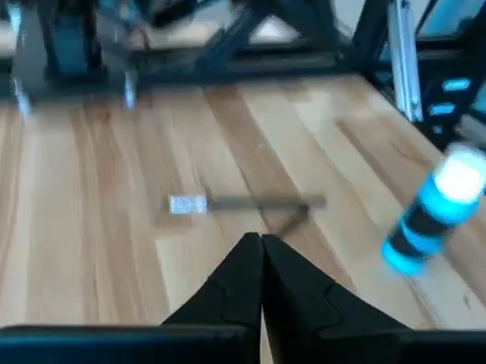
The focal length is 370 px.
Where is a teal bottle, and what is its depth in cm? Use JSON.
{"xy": [435, 211], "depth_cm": 23.5}
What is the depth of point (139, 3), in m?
0.22
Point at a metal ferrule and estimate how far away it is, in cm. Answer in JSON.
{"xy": [187, 204], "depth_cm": 30.7}
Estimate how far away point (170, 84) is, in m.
0.42
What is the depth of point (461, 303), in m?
0.27
